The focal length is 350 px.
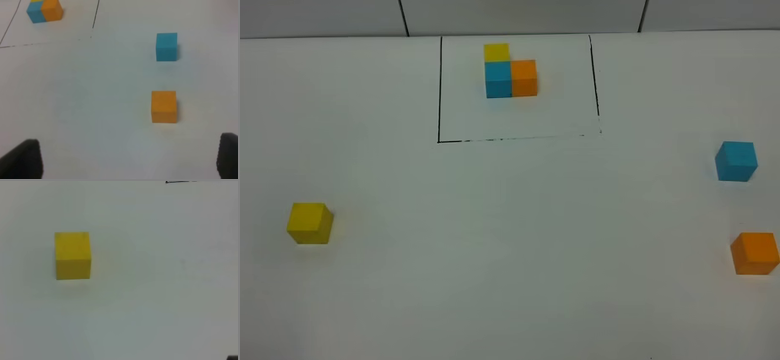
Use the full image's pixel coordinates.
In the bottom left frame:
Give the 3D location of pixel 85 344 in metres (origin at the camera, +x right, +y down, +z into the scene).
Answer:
(-0.034, 0.075, 0.359)

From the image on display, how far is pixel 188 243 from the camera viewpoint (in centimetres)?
46.3

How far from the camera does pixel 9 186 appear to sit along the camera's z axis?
487mm

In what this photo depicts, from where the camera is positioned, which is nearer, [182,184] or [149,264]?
[149,264]

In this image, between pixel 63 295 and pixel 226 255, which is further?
pixel 226 255

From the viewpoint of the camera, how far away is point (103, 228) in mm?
461

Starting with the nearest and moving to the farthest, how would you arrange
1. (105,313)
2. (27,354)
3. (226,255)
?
(27,354) → (105,313) → (226,255)

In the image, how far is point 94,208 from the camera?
0.48 m

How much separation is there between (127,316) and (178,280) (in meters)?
0.08

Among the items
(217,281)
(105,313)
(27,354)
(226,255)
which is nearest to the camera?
(27,354)

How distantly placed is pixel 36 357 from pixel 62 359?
0.081 feet

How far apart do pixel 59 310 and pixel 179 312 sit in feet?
0.43

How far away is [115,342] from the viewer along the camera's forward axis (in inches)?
14.38

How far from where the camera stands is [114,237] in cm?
45.4

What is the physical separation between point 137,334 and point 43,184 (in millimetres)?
258

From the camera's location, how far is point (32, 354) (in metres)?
0.34

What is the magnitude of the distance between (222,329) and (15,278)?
236 mm

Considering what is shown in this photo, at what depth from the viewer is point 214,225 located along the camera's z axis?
19.24 inches

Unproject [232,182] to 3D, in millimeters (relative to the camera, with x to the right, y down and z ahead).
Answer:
(170, -131, 550)

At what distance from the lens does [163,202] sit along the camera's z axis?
0.51 metres

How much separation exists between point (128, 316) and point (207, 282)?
109mm

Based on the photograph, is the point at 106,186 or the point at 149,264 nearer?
the point at 149,264

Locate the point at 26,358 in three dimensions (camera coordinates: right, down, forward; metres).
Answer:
(-0.091, 0.086, 0.342)
